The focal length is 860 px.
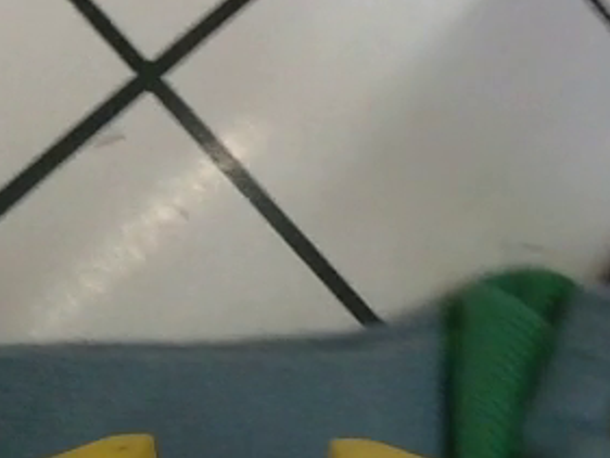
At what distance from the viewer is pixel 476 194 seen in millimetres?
187

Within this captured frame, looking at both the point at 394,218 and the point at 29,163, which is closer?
the point at 29,163

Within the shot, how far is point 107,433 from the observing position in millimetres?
139

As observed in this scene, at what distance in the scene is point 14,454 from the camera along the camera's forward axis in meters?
0.131

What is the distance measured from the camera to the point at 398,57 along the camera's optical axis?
7.25 inches

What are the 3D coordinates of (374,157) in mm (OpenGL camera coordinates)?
(14, 15, -178)

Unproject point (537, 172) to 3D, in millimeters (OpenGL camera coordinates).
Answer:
(51, 13, -195)

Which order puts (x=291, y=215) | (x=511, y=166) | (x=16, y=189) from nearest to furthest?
(x=16, y=189)
(x=291, y=215)
(x=511, y=166)

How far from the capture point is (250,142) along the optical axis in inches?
6.57

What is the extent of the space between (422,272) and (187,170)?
0.053 m

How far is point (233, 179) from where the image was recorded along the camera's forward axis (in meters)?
0.164

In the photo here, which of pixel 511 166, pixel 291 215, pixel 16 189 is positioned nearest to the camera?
pixel 16 189

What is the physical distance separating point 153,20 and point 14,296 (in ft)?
0.192

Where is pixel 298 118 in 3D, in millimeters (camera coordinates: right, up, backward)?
(-1, 22, -172)

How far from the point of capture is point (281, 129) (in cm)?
17.0

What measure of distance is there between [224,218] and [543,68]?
3.42 inches

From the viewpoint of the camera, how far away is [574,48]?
0.205 metres

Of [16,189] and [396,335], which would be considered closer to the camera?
[16,189]

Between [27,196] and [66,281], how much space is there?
16 mm

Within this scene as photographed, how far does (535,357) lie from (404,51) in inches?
2.69

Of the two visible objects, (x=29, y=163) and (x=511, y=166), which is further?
(x=511, y=166)

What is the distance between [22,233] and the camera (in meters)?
0.146

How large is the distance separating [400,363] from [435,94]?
0.196 feet
